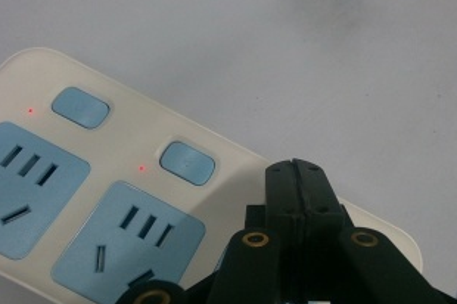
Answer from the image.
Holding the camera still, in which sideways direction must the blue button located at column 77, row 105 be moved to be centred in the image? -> right
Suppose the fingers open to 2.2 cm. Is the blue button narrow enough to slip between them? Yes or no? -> yes
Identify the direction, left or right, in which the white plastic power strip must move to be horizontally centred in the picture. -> right
